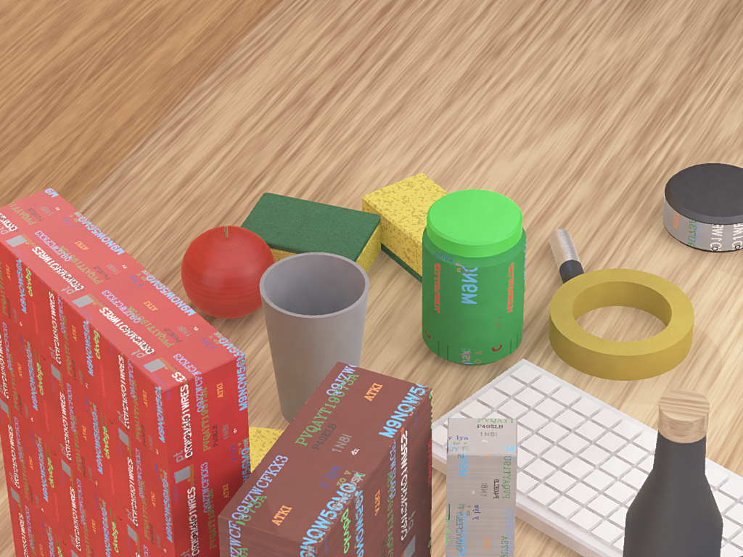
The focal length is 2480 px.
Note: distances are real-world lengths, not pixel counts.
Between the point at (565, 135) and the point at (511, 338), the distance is 1.0 ft.
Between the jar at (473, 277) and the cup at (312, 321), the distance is 0.5 ft.
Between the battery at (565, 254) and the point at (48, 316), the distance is 1.9 ft.
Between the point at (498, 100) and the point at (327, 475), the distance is 2.6 ft.
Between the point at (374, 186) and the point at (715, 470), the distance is 1.5 ft.
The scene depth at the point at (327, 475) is 4.8 ft.
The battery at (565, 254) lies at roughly 6.4 ft from the camera.
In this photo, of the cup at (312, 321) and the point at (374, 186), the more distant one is the point at (374, 186).
